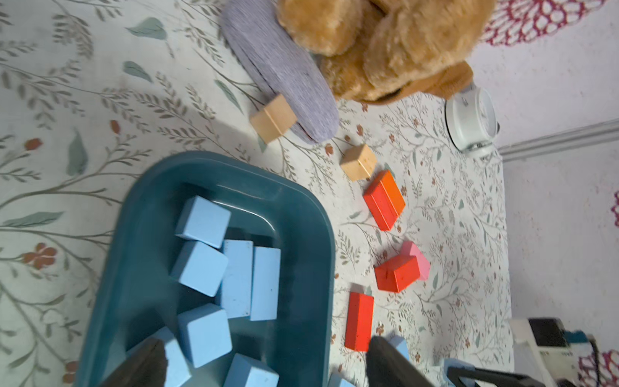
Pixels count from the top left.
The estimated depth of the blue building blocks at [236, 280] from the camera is 8.0 in.
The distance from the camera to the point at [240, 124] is 9.5 in.
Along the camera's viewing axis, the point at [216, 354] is 6.8 in out.
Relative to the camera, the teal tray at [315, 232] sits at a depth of 8.9 in.
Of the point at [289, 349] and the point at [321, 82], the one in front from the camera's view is the point at [289, 349].
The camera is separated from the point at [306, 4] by 8.4 in.
